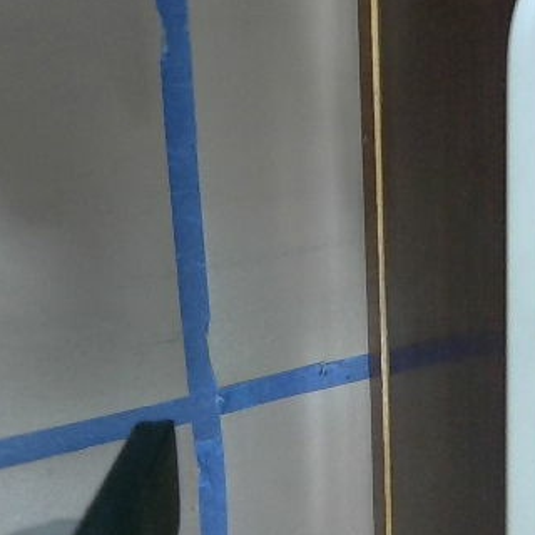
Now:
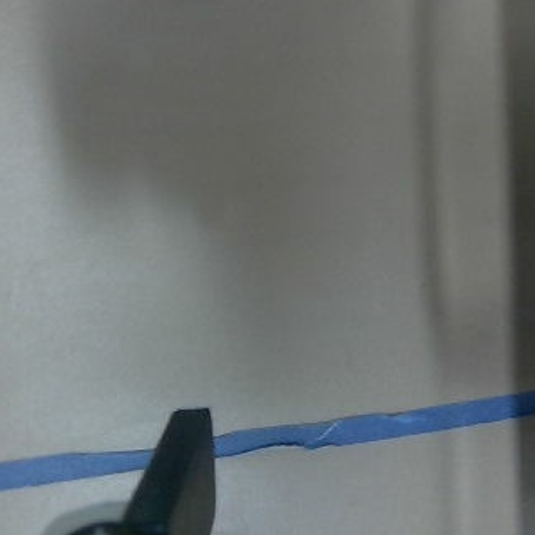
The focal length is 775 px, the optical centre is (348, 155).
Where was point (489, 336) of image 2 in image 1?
[57, 356]
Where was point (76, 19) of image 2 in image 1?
out of view
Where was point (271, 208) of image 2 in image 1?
out of view
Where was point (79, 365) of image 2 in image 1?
out of view
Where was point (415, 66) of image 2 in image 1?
out of view
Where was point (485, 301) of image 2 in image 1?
[48, 316]
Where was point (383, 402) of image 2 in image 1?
out of view
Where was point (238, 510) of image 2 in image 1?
out of view
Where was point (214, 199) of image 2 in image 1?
out of view
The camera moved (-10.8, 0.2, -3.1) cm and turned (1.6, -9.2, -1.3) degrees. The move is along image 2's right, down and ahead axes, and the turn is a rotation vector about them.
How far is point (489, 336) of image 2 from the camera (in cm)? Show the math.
In image 1: (57, 356)
Lens distortion: small
Corrected for the turn = (57, 356) rotated by (-1.6, 9.2, 1.3) degrees = (186, 364)
Shift in x = 186 − 489 = -303 px
Pixels from centre = 186 − 348 = -162 px
Depth = (focal length × move right − pixels from centre × move ahead) ÷ shift = (775 × (-10.8) − (-162) × (-3.1)) ÷ (-303) = (-8370 − 502.2) ÷ (-303) = -8872.2 ÷ (-303) = 29.3 cm
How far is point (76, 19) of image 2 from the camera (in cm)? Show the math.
In image 1: out of view, so can't triangulate
Depth by eye ≈ 24.4 cm
